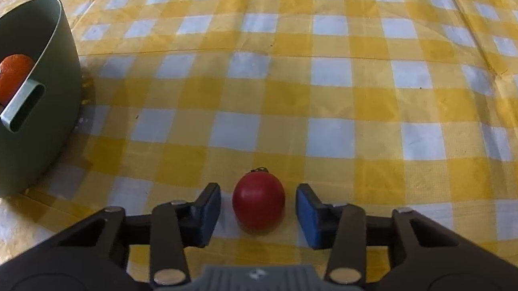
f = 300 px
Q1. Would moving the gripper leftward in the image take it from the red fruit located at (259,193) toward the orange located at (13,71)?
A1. yes

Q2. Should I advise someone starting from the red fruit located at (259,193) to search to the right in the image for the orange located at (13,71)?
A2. no

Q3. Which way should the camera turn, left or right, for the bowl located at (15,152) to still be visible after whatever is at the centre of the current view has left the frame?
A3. left

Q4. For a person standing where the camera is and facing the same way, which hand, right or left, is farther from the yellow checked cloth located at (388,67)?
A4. left

